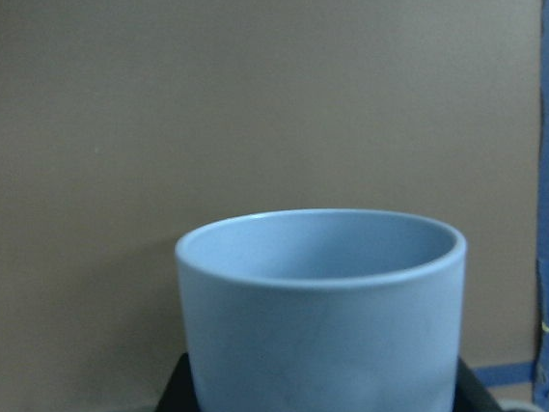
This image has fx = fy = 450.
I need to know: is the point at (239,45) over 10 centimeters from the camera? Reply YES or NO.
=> YES
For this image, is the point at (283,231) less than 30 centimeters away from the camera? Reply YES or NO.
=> YES
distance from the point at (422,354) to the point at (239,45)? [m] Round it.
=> Looks like 0.12 meters.
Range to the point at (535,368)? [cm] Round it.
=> That's 21 centimeters.
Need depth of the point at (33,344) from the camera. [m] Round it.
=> About 0.16 meters from the camera.
